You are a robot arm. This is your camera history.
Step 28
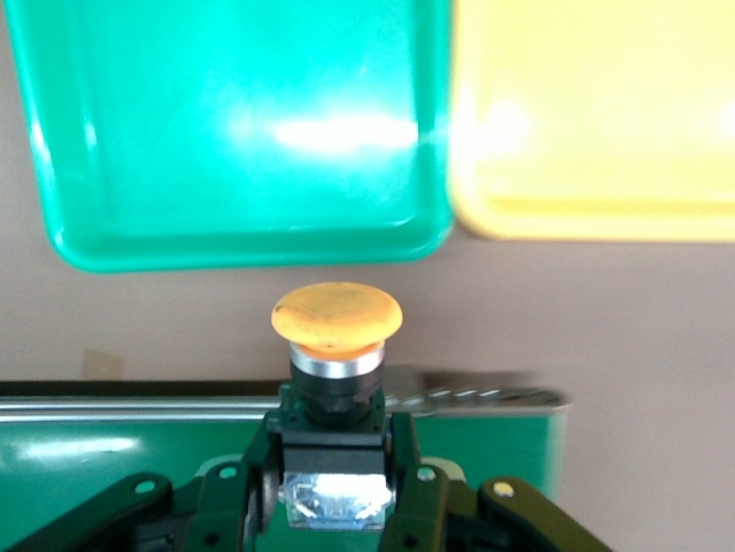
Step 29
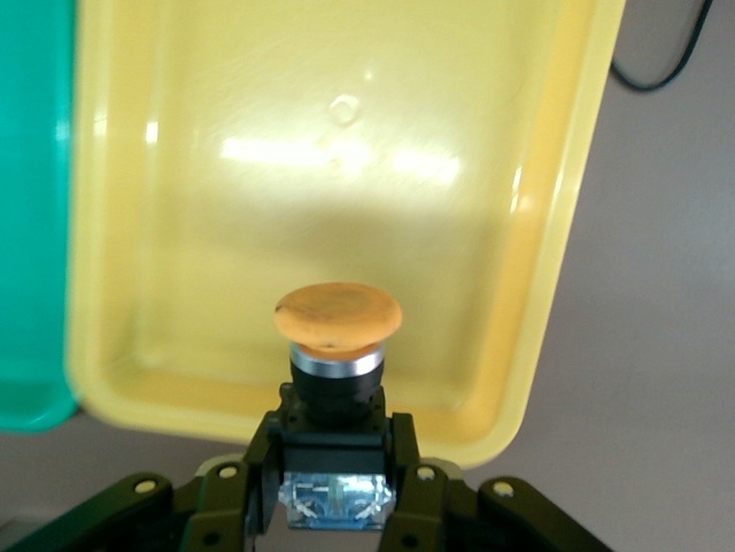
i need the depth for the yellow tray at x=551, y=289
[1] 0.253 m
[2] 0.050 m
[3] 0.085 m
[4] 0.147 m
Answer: 1
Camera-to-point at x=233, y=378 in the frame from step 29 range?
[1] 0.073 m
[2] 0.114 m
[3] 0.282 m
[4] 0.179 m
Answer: 3
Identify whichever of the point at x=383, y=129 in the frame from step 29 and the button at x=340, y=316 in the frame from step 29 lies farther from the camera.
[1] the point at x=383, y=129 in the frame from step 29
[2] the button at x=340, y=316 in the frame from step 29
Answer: 1
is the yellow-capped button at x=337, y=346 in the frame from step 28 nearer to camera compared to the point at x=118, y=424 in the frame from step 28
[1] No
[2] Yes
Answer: 2
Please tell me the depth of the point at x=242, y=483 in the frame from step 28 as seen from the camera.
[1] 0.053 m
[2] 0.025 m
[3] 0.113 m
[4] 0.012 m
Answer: 3
